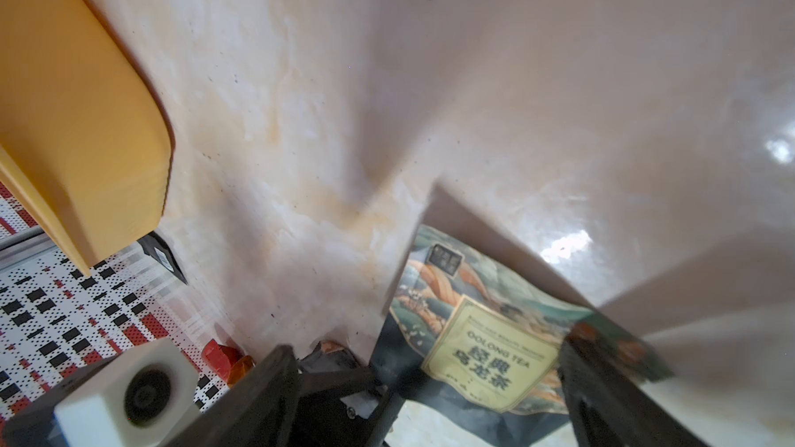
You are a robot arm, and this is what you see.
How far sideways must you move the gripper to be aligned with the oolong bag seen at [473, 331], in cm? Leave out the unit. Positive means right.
1.7
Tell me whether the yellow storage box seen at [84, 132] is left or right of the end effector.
left
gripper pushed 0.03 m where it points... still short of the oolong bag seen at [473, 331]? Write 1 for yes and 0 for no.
0
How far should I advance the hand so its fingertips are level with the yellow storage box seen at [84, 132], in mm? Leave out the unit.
76
